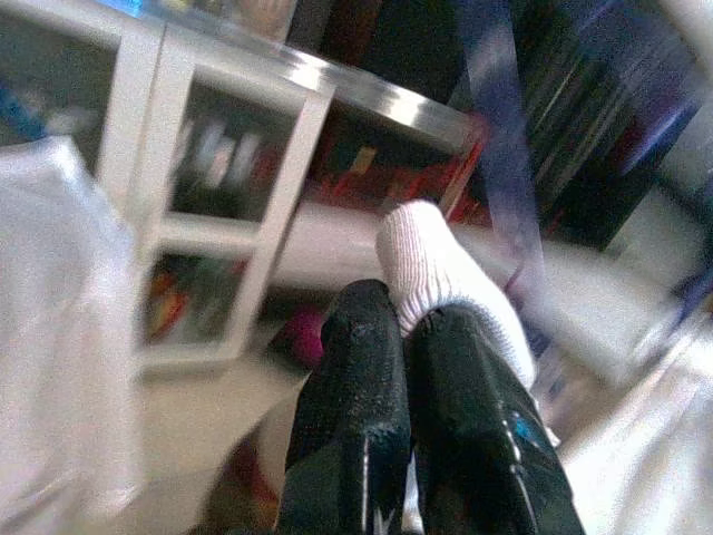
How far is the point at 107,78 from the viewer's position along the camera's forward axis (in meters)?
0.78

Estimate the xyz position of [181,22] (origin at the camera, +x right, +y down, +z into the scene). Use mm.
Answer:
(-316, -438, 788)

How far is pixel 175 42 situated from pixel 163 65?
1.77 inches

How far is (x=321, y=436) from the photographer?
0.197ft

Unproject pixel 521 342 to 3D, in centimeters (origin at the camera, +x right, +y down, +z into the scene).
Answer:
(3.2, 1.4, 8.9)

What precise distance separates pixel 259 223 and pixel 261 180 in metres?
0.11

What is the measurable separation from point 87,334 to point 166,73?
0.67 meters

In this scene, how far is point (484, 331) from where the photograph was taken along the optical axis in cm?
8.4

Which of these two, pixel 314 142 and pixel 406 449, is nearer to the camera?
pixel 406 449

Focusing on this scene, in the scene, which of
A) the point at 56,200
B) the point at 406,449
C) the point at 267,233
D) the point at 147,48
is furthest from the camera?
the point at 267,233

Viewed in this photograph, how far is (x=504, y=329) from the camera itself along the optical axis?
0.09 metres

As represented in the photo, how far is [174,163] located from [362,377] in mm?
970

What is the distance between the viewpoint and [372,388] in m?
0.06

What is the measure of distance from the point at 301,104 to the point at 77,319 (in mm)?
771

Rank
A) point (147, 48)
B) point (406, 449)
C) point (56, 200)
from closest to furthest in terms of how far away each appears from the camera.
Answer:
point (406, 449), point (56, 200), point (147, 48)

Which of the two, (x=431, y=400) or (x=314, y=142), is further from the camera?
(x=314, y=142)

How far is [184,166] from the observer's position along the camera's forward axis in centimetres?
93.9

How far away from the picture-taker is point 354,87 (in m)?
0.82

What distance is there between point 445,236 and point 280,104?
0.94 m

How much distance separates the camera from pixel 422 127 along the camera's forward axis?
83.0 cm

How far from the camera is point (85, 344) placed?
0.31 meters

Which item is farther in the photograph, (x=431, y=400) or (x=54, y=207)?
(x=54, y=207)

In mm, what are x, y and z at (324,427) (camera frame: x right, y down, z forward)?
(-5, 21, 61)
